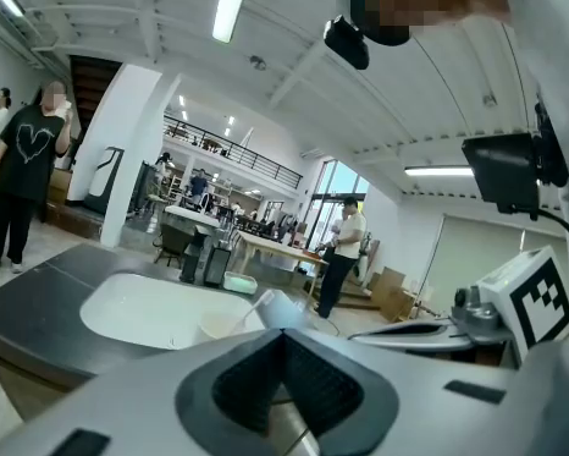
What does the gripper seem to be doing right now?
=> It seems to be working over a white sink-like basin set in a dark countertop.
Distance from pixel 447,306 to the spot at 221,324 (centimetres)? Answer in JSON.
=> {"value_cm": 392}
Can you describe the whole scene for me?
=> This is a wide-angle view from a gripper inside a large, bright room with a white ceiling and an upper level behind a railing. A white basin in a dark counter is in front, with a black-and-white patterned marker on the right. People are standing around the room, including one in a black shirt with a heart on it and one in a light top near a table.
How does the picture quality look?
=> Wide-angle and distorted, a bit soft, with bright indoor light.
